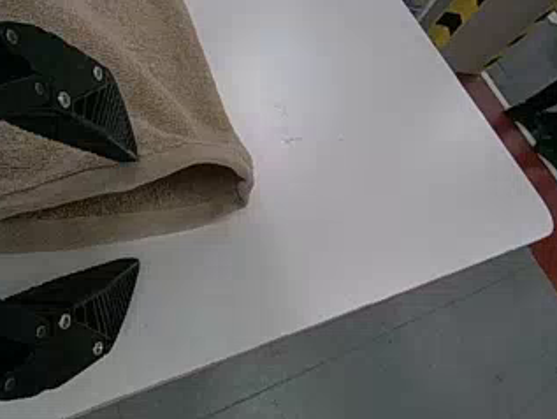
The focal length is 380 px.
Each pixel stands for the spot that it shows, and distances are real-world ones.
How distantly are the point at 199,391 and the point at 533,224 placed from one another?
851 millimetres

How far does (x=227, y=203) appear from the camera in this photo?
24.3 centimetres

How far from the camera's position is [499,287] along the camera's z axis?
165.6cm

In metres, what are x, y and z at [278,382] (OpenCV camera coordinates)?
(-0.001, 0.478, 1.052)

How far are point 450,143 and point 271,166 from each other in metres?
0.241

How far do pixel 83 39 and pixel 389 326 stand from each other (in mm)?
1267

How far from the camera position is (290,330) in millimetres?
225

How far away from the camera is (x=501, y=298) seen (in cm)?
162.5

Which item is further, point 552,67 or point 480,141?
point 552,67

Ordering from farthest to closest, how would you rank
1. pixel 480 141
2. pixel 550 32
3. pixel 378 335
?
pixel 550 32 → pixel 378 335 → pixel 480 141

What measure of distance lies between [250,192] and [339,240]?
7.6 centimetres

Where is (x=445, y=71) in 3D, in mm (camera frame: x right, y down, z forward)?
(222, -184, 507)

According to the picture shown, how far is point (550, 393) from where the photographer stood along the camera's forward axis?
147.3cm

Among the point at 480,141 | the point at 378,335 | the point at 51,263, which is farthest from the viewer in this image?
the point at 378,335

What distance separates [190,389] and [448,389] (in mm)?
863

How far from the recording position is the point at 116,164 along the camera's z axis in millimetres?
202

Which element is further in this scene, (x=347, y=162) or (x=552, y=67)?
(x=552, y=67)

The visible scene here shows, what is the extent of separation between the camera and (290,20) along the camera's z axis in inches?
15.55

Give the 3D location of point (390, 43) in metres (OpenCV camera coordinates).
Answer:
(0.140, -0.207, 0.475)

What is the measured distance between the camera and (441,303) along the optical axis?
1.454 meters

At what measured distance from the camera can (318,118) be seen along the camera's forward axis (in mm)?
335

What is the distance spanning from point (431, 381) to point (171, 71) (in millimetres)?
1326

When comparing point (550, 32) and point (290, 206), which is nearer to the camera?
point (290, 206)
